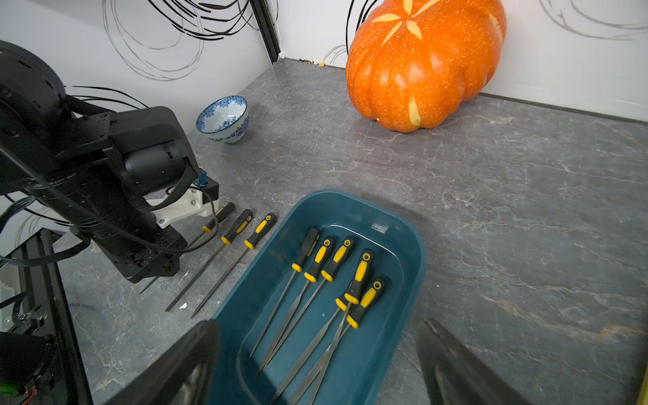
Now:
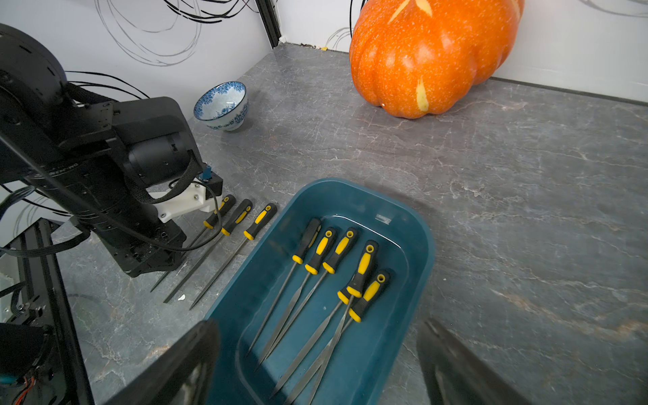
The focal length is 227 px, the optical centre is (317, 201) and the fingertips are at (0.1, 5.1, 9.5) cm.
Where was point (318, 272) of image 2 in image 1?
[316, 280]
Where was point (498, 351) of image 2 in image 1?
[489, 354]
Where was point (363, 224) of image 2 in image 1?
[360, 233]
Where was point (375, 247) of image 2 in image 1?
[371, 255]
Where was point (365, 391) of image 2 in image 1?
[362, 394]
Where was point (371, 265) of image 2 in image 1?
[367, 272]
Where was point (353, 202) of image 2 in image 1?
[350, 212]
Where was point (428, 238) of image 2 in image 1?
[421, 246]
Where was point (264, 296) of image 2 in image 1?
[264, 304]
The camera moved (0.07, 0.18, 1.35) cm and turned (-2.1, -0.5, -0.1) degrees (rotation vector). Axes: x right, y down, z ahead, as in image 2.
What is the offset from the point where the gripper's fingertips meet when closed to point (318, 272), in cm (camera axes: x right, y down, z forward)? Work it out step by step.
Match in image 1: (316, 280)
Lens distortion: small
With the camera's turn undone = (316, 280) rotated by (2.1, 0.5, 0.1) degrees = (318, 271)
Shift in y = 271 - 272 = -1 px, too small to triangulate
Depth by eye: about 28.4 cm
Right of the camera: about 0.1 cm
Down from the camera: about 8.3 cm
Offset = (right, down, depth) - fingertips = (0.1, 8.3, 28.4) - (0.1, 5.1, 9.5) = (0.0, 3.2, 18.9) cm
Between the fingers? no
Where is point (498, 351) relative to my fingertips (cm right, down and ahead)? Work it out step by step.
Match in image 1: (489, 354)
Lens distortion: small
With the camera's turn undone = (489, 354) rotated by (2.1, 0.5, 0.1) degrees = (488, 343)
Shift in x = 488 - 498 = -10 px
Pixels from centre = 488 - 317 = 171 px
Depth = (focal length * move right - pixels from centre * move ahead) / shift = (227 * 0.07 - 171 * 1.35) / (-10) = (15.89 - 230.85) / (-10) = -214.96 / (-10) = 21.5 cm
Right of the camera: about 17.3 cm
Down from the camera: about 13.3 cm
Offset = (right, down, depth) - fingertips = (17.3, 13.3, 21.5) - (0.1, 5.1, 9.5) = (17.2, 8.2, 12.0) cm
Between the fingers? no
